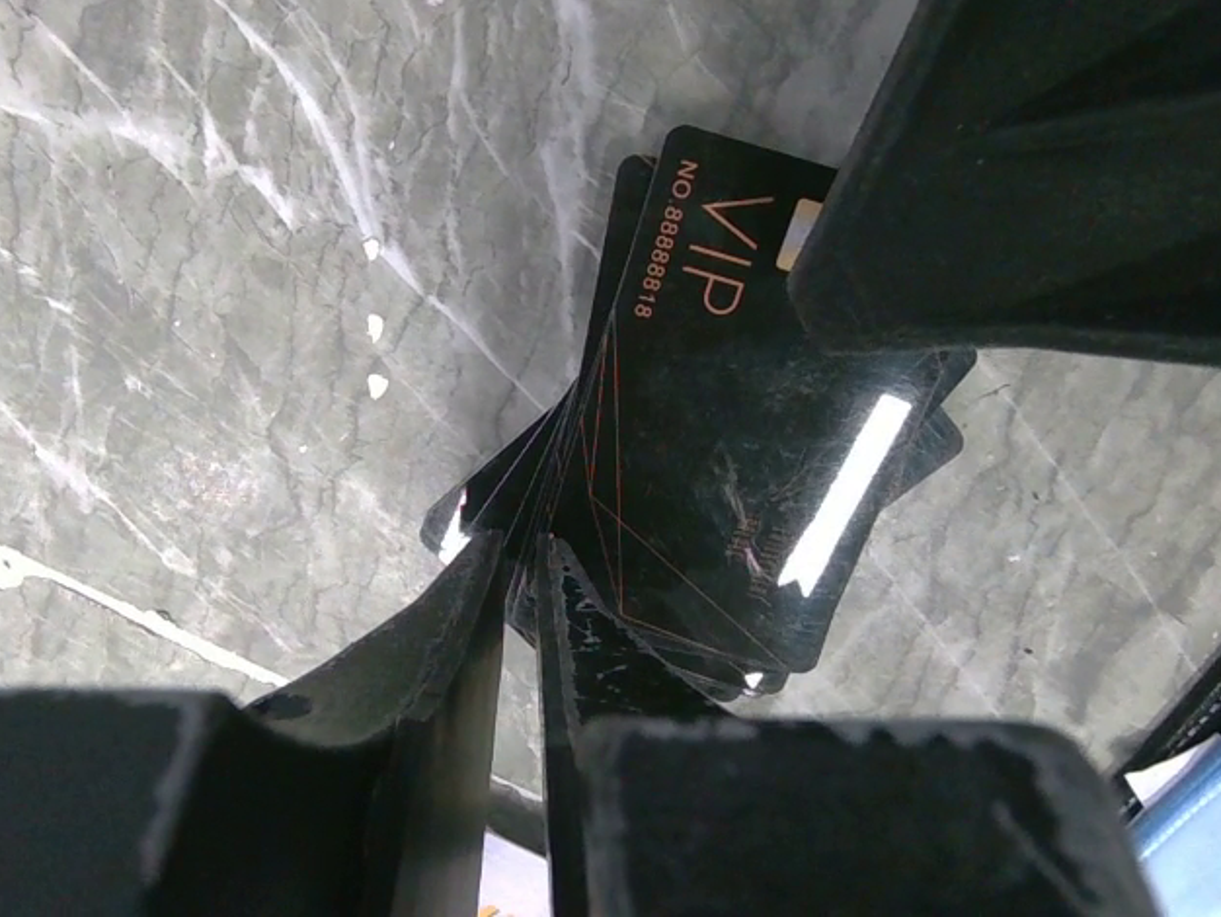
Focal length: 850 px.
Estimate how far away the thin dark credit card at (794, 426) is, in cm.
14.7
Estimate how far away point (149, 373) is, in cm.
15.5
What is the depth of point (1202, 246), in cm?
7.4
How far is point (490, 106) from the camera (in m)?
0.135
